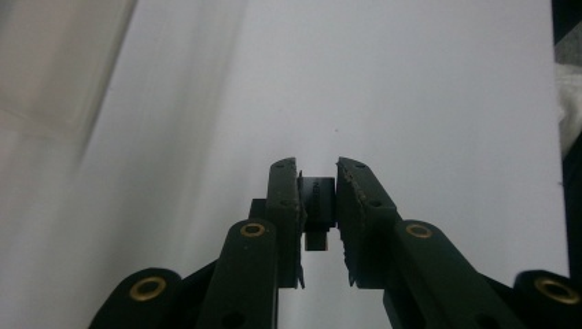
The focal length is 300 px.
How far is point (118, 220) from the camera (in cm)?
15.0
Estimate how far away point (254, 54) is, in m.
0.18
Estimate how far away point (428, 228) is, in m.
0.07
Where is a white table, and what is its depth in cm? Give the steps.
Pixel: (383, 82)
Opposite edges: (82, 166), (557, 134)
Apparent span = sqrt((557 - 82)^2 + (166 - 134)^2) = 476 px
Physical span ≈ 27.0 cm
Depth = focal length * physical span / apparent span = 300 * 27.0 / 476 = 17.0 cm
